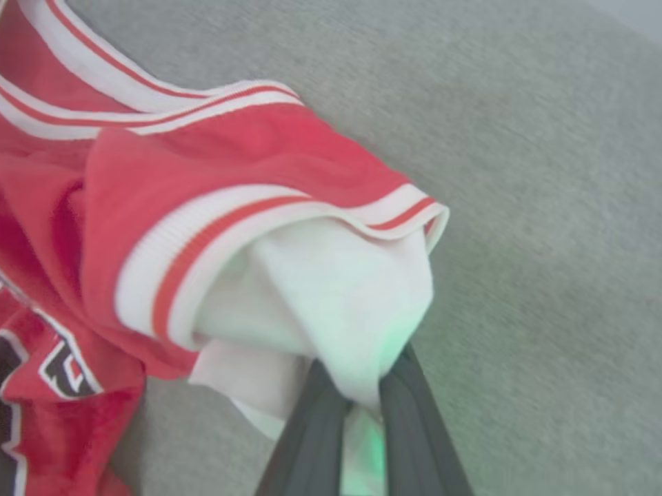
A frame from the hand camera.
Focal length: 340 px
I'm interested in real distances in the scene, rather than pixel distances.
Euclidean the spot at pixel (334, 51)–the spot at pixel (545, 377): 18.4 centimeters
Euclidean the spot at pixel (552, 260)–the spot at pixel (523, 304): 2.5 centimeters
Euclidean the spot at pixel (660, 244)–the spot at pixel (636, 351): 5.3 centimeters
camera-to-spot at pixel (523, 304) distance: 14.9 centimeters
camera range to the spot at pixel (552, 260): 15.1 centimeters
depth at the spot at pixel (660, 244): 15.1 centimeters
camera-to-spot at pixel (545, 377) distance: 14.4 centimeters
